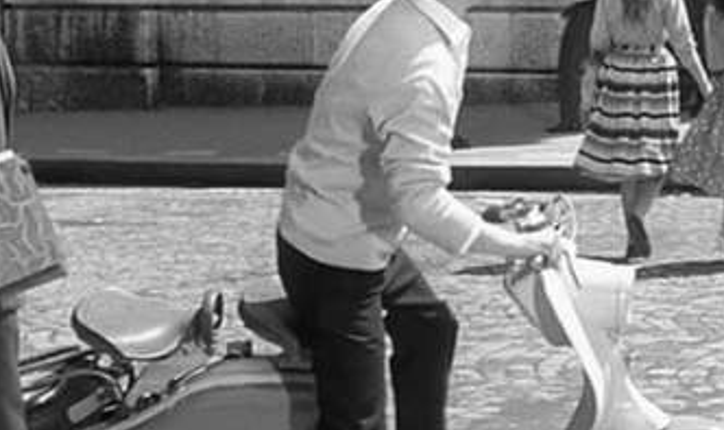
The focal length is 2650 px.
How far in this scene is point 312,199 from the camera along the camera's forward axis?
5.12 metres

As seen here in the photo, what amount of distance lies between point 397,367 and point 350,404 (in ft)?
1.98

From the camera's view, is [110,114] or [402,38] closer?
[402,38]

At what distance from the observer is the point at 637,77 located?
1239cm

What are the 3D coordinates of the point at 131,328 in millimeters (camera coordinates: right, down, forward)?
(-475, 234, 5485)

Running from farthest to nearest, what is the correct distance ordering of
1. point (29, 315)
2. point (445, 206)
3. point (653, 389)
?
point (29, 315)
point (653, 389)
point (445, 206)

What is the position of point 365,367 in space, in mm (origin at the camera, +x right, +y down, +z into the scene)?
(6, 294, 5095)

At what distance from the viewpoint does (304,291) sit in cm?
513

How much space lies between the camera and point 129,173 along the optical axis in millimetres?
17275

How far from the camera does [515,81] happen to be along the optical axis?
20810 millimetres

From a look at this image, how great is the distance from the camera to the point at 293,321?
17.4 feet

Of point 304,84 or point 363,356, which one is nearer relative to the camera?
point 363,356

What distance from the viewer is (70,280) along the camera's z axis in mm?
11516

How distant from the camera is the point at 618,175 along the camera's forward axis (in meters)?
12.2

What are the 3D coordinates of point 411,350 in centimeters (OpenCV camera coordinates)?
(10, 29, 564)

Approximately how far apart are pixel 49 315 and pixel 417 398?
189 inches

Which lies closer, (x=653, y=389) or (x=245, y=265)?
(x=653, y=389)

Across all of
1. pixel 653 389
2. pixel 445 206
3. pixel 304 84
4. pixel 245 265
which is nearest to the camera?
pixel 445 206

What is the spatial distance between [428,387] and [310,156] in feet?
2.47

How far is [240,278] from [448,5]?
661 cm

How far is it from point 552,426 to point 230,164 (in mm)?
9161

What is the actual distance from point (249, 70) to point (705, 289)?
1111 cm

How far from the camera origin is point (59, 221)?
568 inches
